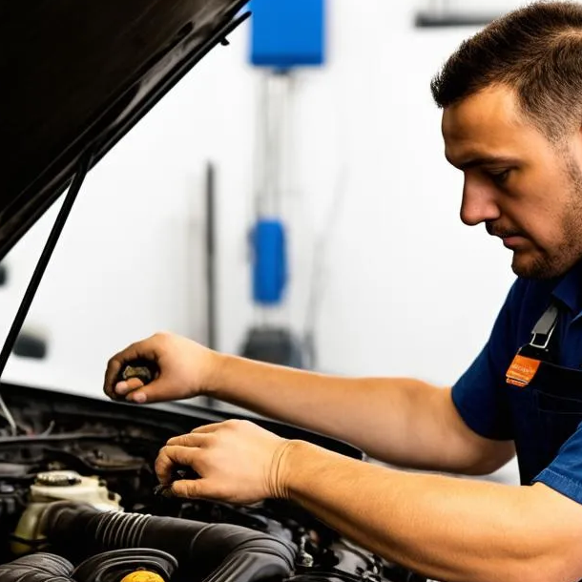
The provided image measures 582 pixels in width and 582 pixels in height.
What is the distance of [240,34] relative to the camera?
19.6 ft

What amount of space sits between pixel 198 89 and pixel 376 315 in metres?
1.48

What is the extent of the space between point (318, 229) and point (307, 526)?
4.06 metres

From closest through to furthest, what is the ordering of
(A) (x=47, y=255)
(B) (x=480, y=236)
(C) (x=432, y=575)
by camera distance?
(C) (x=432, y=575) → (A) (x=47, y=255) → (B) (x=480, y=236)

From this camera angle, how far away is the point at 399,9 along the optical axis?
18.9 ft

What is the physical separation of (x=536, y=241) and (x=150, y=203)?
4.51 meters

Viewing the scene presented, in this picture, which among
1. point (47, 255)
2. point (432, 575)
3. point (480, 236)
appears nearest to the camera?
point (432, 575)

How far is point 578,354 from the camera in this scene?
157 cm

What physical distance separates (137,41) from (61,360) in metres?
4.09

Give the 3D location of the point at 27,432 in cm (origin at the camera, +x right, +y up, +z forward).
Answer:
(-54, -29, 239)

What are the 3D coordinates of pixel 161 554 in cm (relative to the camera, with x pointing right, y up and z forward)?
(-19, -40, 173)

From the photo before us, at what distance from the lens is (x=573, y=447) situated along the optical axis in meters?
1.28

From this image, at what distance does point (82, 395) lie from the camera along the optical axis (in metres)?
2.55

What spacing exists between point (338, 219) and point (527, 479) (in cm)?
429

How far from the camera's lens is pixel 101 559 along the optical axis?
1.70m

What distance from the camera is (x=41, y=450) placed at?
7.41ft

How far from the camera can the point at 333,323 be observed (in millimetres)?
5995

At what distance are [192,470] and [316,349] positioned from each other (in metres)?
4.61

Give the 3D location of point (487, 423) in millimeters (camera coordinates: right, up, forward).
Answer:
(326, -220, 1884)

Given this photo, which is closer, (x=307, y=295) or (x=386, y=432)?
(x=386, y=432)

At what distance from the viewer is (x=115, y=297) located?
5.85 m

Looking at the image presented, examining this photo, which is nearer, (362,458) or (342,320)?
(362,458)

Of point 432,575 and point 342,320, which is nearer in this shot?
point 432,575
